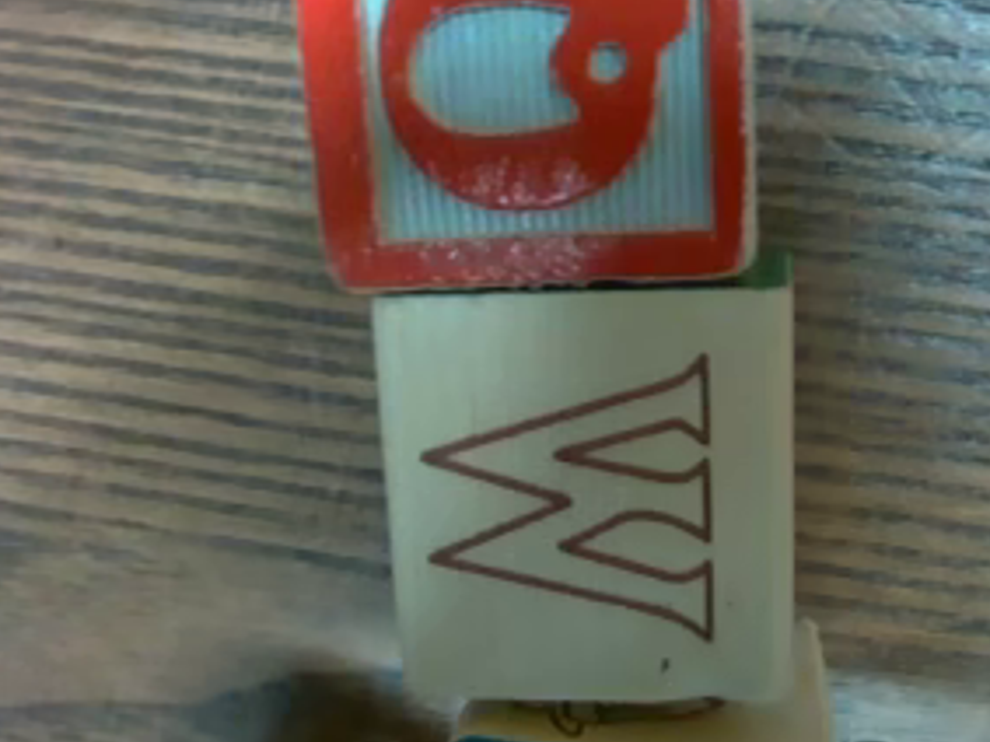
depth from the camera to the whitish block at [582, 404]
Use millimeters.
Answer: about 79 millimeters
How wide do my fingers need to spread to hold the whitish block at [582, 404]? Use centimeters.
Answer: about 2.8 centimeters
